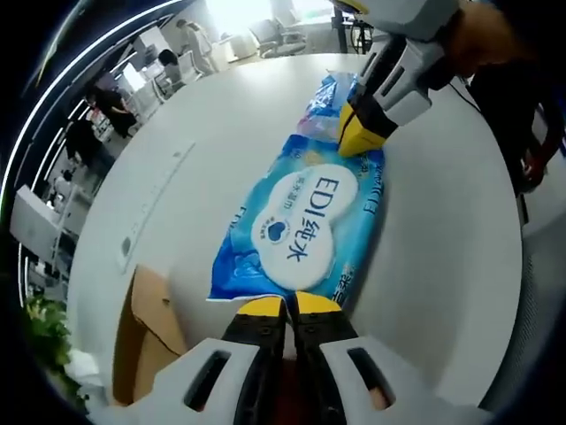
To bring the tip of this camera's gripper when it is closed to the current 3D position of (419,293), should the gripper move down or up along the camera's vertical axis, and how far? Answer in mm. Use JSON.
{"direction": "down", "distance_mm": 22}

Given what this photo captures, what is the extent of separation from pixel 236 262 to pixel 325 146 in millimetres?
133

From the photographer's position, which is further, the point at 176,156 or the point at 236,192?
the point at 176,156

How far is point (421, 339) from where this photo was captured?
4.00 inches

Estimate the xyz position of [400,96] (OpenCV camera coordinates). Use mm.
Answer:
(68, -71, 84)

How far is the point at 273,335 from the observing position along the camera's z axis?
0.067 m

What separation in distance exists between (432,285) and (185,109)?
27.17 inches

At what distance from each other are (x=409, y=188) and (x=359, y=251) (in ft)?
0.335

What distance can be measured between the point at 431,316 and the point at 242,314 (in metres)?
0.155

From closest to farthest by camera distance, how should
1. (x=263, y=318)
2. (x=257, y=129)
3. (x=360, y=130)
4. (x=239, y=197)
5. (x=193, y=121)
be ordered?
(x=263, y=318) → (x=360, y=130) → (x=239, y=197) → (x=257, y=129) → (x=193, y=121)

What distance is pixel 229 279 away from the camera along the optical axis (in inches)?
5.29

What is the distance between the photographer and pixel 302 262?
132 mm

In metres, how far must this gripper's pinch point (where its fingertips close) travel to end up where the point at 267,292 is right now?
0.016

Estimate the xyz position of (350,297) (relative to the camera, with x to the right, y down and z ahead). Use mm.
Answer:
(51, 73, 140)

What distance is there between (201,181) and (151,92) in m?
2.426

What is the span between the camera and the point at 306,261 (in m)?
0.131

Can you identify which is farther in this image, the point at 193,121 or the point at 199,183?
the point at 193,121

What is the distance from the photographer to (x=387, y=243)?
152mm

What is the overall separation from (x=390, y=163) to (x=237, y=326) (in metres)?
0.212

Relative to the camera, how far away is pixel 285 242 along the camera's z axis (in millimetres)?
142

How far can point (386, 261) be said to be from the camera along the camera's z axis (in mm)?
145

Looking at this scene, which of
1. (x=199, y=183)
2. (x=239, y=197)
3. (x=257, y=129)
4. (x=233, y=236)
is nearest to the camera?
(x=233, y=236)

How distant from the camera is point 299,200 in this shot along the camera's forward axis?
15.5 centimetres

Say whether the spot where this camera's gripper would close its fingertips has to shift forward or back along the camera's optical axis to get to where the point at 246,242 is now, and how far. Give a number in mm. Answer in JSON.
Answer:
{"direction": "forward", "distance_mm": 25}

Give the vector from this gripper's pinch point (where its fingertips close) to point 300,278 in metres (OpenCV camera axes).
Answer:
(0.010, -0.002, 0.003)

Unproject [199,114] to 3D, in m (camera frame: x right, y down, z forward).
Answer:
(-0.230, -0.244, 0.389)
